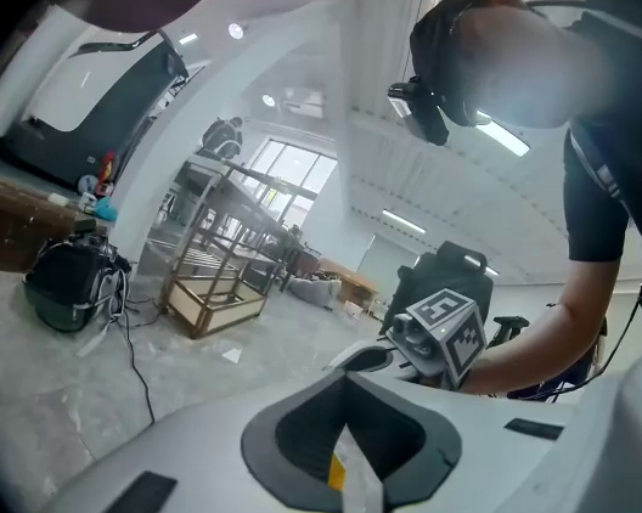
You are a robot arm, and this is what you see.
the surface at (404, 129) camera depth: 2217 mm
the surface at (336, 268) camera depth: 5455 mm
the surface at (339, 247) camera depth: 5637 mm
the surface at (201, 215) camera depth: 847 mm
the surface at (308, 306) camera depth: 2574 mm
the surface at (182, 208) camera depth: 1220 mm
